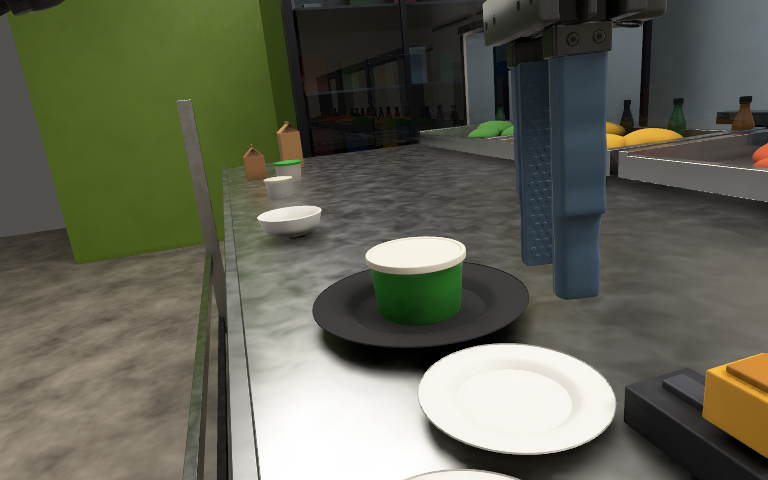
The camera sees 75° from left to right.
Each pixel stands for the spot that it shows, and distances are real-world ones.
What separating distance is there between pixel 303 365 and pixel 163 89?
4445 millimetres

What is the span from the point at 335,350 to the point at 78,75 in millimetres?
4569

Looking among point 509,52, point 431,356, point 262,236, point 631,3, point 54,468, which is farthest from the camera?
point 54,468

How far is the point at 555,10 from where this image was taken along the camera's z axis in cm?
17.3

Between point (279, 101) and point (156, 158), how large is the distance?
147.4cm

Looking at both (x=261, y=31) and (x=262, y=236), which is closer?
(x=262, y=236)

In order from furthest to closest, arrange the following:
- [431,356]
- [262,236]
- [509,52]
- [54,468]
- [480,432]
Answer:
[54,468]
[262,236]
[431,356]
[480,432]
[509,52]

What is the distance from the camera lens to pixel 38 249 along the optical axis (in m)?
5.185

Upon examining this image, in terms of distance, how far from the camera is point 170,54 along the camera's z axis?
14.139 feet

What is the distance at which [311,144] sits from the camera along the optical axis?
4.165 meters

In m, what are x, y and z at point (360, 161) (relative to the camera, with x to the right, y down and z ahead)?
(-0.108, -0.361, 2.318)

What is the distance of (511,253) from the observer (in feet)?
2.832

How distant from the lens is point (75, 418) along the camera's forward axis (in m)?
2.125

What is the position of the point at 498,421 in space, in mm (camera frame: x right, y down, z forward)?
(97, 154, 428)

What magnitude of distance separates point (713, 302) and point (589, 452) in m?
0.342

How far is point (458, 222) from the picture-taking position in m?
1.096

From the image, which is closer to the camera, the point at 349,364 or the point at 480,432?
the point at 480,432

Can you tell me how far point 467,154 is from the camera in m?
2.198

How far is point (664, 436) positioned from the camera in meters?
0.377

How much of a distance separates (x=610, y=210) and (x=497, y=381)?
72.3cm

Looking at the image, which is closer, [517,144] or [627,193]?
[517,144]

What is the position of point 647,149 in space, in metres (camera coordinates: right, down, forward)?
(0.659, -0.226, 1.263)

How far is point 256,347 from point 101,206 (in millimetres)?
4483
